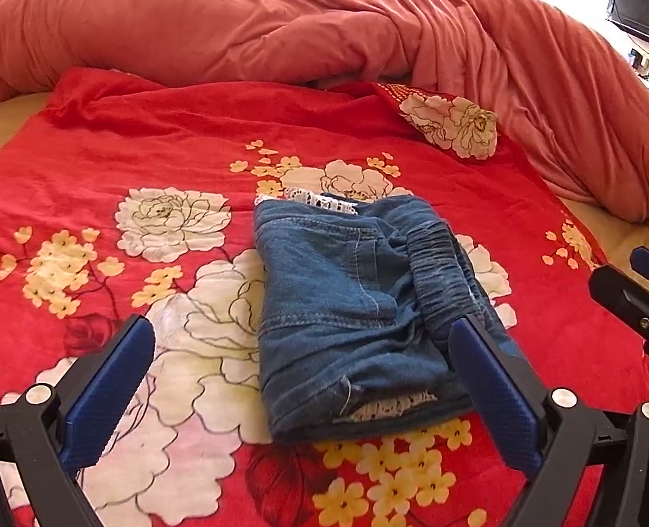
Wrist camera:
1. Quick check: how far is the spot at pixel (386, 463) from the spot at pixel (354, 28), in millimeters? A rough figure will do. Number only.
559
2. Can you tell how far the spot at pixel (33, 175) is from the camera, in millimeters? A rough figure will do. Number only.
301
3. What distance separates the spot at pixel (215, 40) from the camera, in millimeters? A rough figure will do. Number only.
469
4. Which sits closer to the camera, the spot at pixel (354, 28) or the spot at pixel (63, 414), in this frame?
spot at pixel (63, 414)
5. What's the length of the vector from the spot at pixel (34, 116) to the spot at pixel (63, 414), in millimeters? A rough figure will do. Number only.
554
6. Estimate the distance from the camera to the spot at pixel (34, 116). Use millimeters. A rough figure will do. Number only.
387
